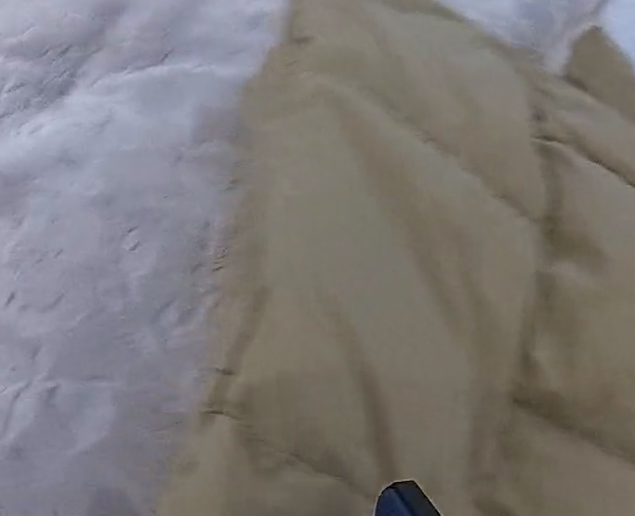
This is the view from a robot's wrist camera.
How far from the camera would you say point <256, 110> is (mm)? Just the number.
271
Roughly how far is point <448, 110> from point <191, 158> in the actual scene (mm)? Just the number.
112
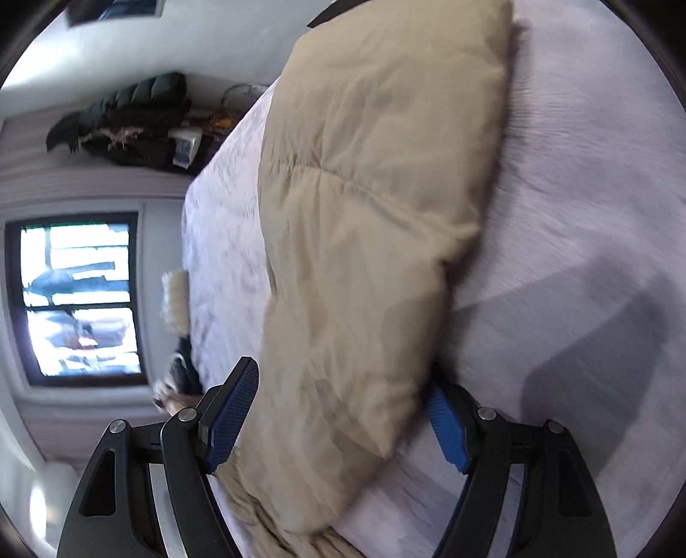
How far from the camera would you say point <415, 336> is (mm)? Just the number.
84
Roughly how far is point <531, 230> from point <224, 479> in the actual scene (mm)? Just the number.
597
